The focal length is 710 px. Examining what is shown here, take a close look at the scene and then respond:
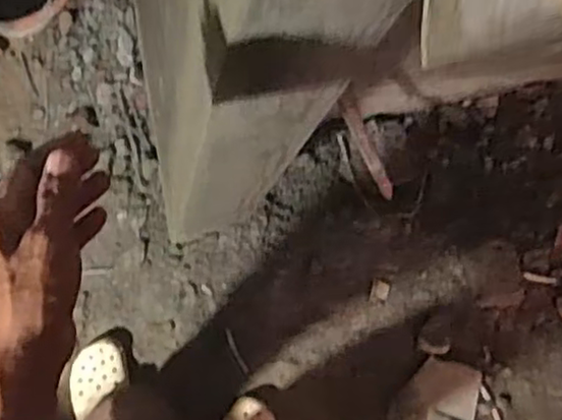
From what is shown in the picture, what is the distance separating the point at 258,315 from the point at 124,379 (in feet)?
0.926

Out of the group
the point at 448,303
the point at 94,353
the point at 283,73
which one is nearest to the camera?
the point at 283,73

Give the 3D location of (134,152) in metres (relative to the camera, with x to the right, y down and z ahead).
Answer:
(-0.281, -0.108, 1.332)

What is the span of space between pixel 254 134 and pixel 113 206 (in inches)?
26.49

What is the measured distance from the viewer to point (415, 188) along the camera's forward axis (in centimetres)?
147.0

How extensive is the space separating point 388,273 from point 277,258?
23.0 cm

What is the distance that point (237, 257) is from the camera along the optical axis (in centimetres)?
133.4

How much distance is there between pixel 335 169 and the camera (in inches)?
56.14

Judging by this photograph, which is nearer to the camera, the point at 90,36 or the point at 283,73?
the point at 283,73

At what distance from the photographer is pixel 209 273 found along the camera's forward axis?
132.3 centimetres

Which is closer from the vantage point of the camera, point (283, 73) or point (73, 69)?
point (283, 73)

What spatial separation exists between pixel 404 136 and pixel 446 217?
0.199m

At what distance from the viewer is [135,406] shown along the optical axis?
1.266m

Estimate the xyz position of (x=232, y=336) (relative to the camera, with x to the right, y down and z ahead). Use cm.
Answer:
(-9.5, 24.2, 132.7)

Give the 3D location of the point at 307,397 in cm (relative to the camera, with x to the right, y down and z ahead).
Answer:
(4.8, 36.2, 134.6)

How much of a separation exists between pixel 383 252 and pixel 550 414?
1.435 feet

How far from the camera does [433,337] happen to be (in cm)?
140.1

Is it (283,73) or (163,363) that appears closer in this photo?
(283,73)

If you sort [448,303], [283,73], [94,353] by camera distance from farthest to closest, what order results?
[448,303], [94,353], [283,73]

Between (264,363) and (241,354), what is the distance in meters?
0.048

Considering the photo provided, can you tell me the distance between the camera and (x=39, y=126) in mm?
1332

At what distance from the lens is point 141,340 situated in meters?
1.296

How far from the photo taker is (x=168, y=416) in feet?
4.176
